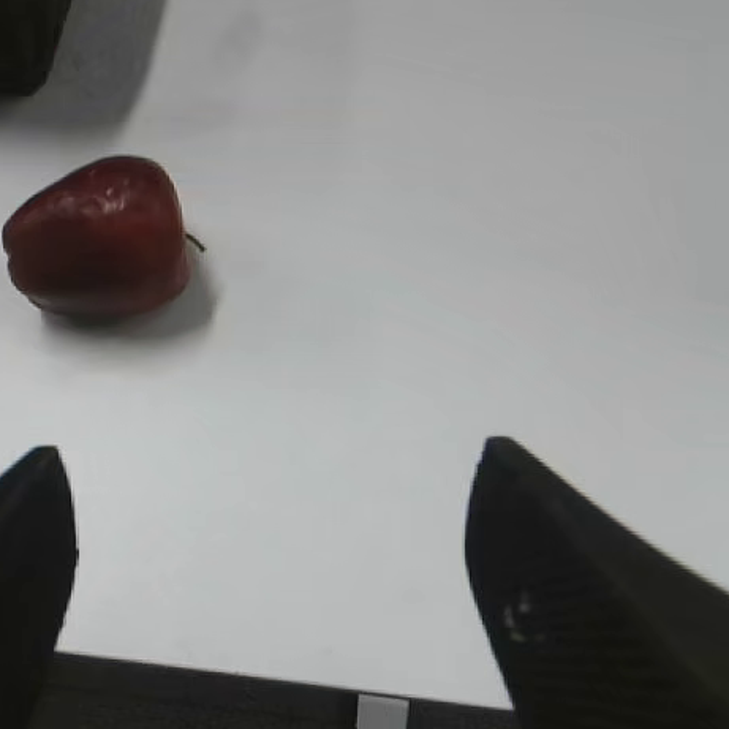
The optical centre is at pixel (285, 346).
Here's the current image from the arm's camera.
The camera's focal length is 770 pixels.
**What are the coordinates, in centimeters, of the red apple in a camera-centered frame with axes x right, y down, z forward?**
(-7.6, -4.1, 31.6)

